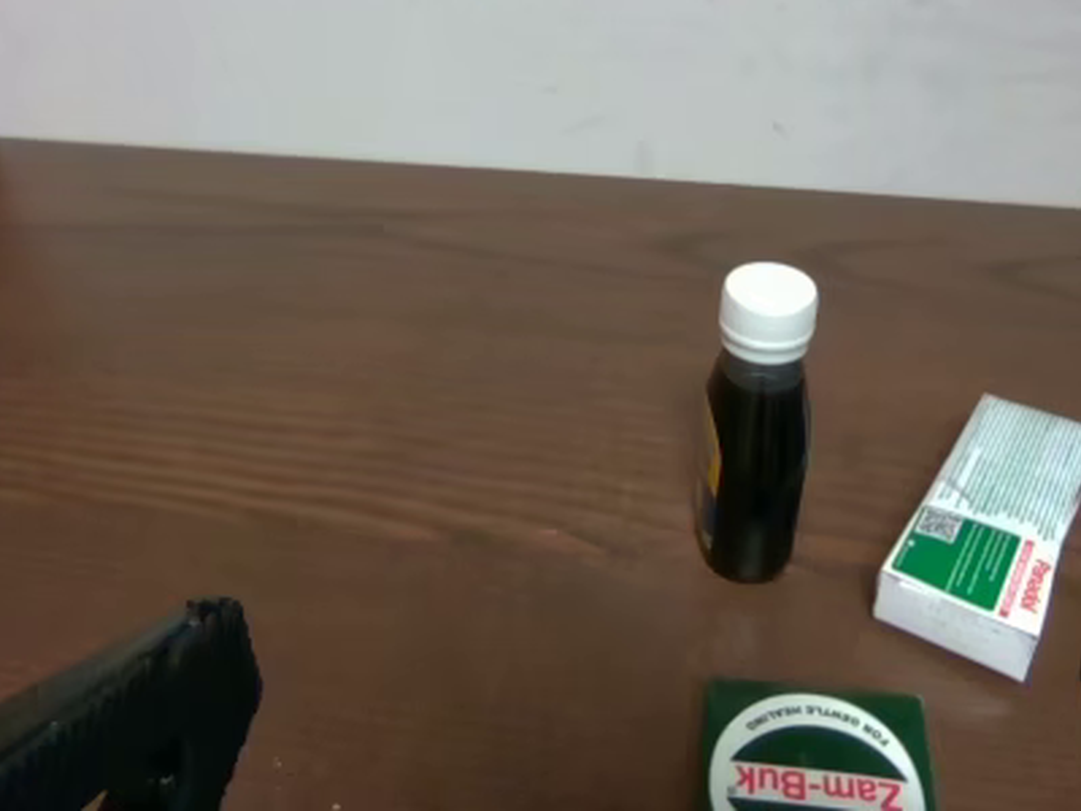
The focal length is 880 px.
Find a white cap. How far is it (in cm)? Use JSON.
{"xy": [766, 293], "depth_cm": 26.7}
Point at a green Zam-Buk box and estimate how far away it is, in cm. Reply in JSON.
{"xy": [809, 747], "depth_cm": 23.6}
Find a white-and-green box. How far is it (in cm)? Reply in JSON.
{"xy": [971, 569], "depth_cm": 28.7}
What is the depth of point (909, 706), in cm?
25.2
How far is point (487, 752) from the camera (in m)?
0.26
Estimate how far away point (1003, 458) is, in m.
0.33
